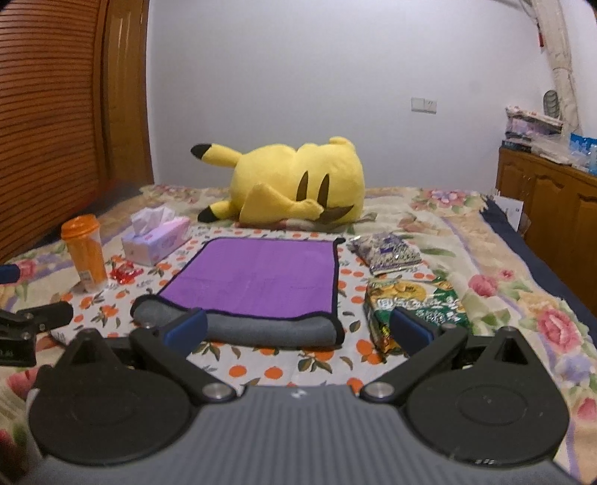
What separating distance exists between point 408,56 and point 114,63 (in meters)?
1.93

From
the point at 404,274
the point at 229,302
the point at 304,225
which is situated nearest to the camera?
the point at 229,302

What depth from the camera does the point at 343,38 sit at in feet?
4.48

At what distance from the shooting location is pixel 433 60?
1319 mm

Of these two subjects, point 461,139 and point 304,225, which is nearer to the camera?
point 304,225

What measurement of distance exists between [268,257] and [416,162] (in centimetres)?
146.7

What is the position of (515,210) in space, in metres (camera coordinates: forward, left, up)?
(1.257, -1.272, 0.203)

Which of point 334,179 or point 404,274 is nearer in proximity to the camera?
point 404,274

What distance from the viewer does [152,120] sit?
176.5 centimetres

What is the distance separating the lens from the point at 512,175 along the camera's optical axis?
4.308 ft

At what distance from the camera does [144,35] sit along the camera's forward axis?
4.581 feet

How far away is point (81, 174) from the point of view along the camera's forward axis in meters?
0.77

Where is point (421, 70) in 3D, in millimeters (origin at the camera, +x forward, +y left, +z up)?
(1368, -769, 1104)

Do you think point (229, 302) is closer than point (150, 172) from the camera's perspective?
Yes

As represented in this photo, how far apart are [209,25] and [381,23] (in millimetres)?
1168

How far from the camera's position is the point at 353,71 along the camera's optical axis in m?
1.46

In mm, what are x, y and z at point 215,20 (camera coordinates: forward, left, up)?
(1383, 591, 1571)

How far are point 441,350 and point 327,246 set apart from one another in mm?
529

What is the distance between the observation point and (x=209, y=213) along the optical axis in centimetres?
81.3

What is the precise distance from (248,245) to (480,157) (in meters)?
1.72

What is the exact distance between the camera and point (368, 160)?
168.3cm

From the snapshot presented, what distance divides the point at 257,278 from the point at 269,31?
172.4 centimetres

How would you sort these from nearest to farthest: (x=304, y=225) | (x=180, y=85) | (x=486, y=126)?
(x=304, y=225), (x=486, y=126), (x=180, y=85)
